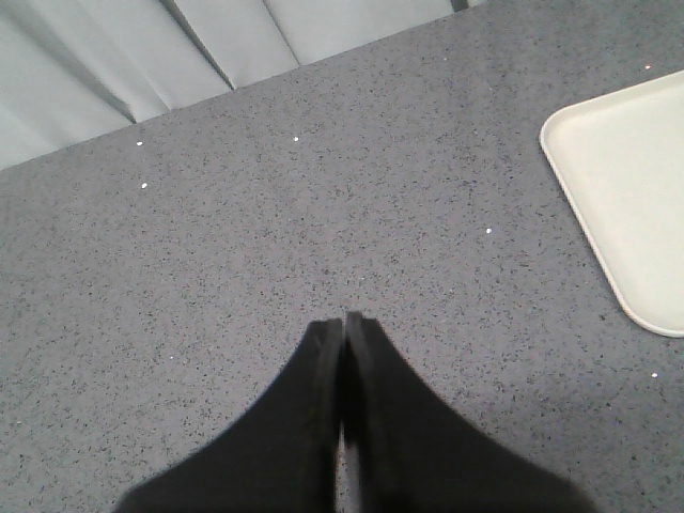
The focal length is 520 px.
Q: Identify whichever of the spot at pixel 148,378 and the spot at pixel 317,417 lies farther from the camera.
A: the spot at pixel 148,378
Q: Please tell me the depth of the spot at pixel 438,144 as seen from the camera. [centimetres]
A: around 51 centimetres
Q: farther from camera: the spot at pixel 364,199 than the spot at pixel 550,243? Write 1 for yes and 0 for no.
A: 1
Q: the spot at pixel 397,214 or the spot at pixel 493,414 nearer to camera
A: the spot at pixel 493,414
Q: dist the spot at pixel 148,378 to the spot at pixel 364,199? [centimetres]
A: around 25 centimetres
